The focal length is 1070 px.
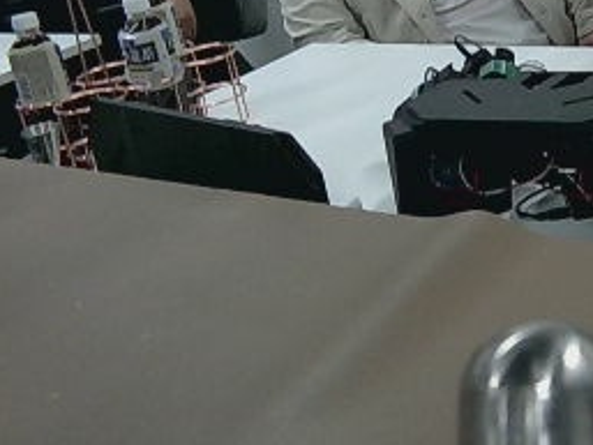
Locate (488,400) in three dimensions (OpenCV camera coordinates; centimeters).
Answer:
(2.2, 2.0, 12.2)

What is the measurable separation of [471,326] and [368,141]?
0.663 metres

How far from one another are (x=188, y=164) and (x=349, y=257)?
1.049ft

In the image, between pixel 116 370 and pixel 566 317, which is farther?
pixel 116 370

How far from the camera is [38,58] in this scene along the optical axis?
4.357 ft

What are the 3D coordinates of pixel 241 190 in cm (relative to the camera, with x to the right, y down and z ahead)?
(-5.0, -3.0, 99.7)

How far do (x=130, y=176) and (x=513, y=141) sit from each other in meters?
0.368

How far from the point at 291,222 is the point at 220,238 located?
58mm

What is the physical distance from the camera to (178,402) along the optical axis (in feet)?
2.173

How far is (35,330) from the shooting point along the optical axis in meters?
0.802

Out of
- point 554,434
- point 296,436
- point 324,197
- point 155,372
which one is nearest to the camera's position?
point 554,434

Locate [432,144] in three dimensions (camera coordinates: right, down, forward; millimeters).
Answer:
(125, -72, 977)

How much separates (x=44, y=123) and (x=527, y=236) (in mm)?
690

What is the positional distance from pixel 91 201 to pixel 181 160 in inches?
3.80

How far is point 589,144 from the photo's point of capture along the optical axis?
0.863m

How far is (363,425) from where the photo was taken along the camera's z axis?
1.935ft

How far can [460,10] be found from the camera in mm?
1861

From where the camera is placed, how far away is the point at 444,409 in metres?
0.582

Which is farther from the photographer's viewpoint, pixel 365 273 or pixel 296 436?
pixel 365 273

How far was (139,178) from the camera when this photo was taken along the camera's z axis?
104.3 centimetres

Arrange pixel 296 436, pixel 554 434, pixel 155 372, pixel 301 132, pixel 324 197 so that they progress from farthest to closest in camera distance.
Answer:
pixel 301 132 → pixel 324 197 → pixel 155 372 → pixel 296 436 → pixel 554 434

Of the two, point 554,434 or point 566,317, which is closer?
point 554,434

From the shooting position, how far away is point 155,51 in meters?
1.324
